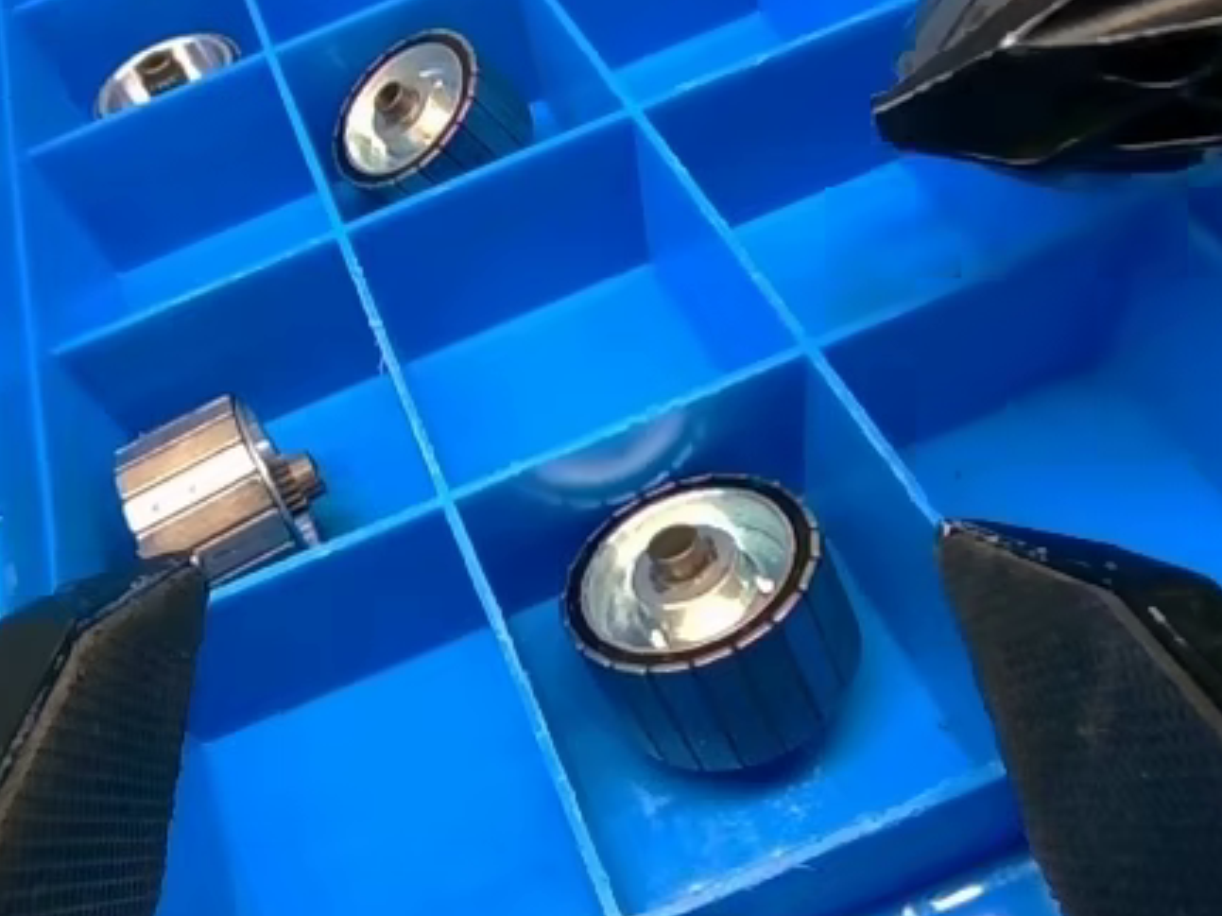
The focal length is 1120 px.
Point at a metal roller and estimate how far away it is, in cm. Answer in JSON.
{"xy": [704, 605], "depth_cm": 14.0}
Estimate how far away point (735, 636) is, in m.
0.135
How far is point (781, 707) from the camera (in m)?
0.139
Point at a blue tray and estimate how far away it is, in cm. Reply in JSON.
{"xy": [435, 869], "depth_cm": 15.6}
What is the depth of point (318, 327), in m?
0.195
